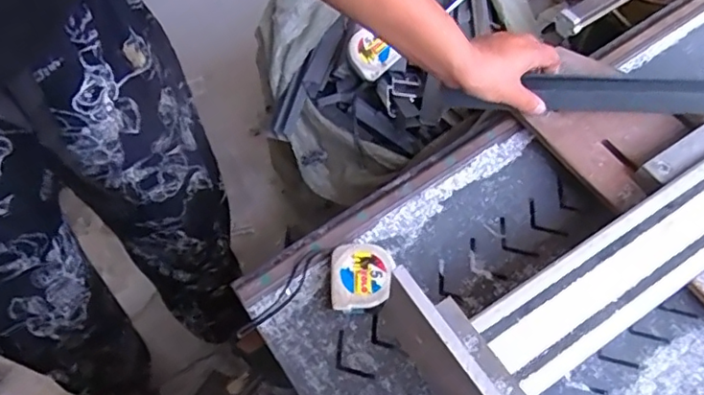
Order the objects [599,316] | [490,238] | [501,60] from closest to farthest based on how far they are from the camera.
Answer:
[599,316] → [501,60] → [490,238]

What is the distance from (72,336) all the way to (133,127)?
0.356 m

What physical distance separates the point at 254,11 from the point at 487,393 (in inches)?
69.97

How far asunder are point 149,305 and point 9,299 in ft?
2.187

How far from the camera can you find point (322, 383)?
0.557 metres

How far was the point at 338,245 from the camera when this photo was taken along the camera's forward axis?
0.594m

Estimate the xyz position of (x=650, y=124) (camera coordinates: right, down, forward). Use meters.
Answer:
(0.329, -0.081, 0.635)

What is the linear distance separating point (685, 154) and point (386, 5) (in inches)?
13.31

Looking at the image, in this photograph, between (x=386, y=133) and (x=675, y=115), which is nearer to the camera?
(x=675, y=115)

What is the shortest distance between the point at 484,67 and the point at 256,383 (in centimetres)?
88.4

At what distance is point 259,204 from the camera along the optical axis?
55.80 inches

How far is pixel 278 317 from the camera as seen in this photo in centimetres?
58.4

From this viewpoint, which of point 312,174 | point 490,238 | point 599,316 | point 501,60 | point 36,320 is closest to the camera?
point 599,316

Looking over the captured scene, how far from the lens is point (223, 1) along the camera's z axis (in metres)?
1.957

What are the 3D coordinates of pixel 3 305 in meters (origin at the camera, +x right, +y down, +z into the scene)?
(-0.408, 0.126, 0.675)

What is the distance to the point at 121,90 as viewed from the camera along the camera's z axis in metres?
0.608

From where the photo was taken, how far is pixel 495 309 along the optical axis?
0.508m

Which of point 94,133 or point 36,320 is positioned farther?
point 36,320

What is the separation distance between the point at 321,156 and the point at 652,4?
36.91 inches

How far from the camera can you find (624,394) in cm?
54.9

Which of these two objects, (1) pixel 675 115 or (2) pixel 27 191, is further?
(1) pixel 675 115

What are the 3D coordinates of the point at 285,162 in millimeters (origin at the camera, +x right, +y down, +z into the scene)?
(-124, -65, 1075)

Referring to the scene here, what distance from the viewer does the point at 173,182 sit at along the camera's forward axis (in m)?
0.745
